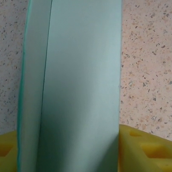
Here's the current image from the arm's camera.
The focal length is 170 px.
1. How far back from the lens is the paper box near (79, 57) (cm)? Number only.
8.2
2. Compute the x-y correction (tool frame, no approach) needed to point the gripper at the paper box near (79, 57). Answer in cm. Number only. Count left and up as positive.
-0.1, 4.3
